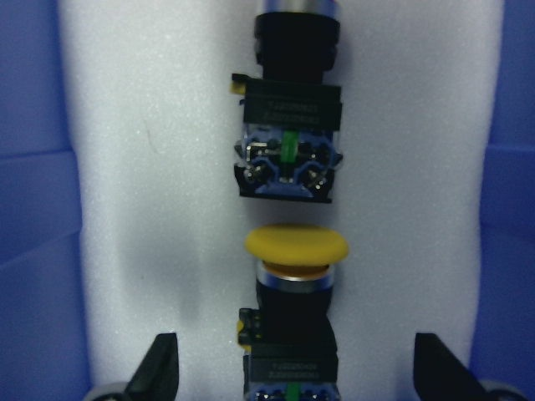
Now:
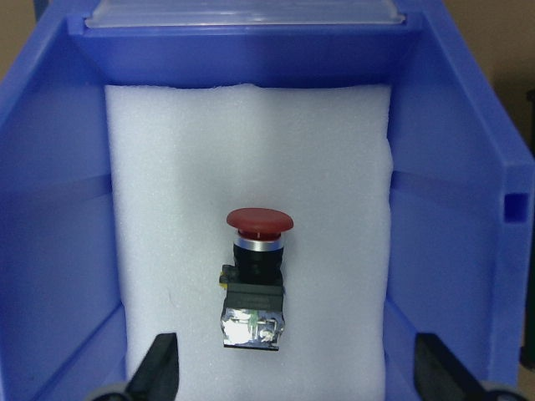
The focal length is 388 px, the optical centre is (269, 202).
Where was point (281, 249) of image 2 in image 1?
moved
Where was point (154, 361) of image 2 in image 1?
on the gripper
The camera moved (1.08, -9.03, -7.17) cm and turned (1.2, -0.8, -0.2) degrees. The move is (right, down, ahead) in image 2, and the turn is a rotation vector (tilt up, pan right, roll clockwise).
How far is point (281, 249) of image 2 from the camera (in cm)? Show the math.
Match in image 1: it moved, so can't triangulate
Depth by eye ≈ 23.2 cm
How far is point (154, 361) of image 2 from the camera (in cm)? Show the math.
Match in image 1: it moves with the camera, so can't triangulate
Depth by eye ≈ 12.3 cm
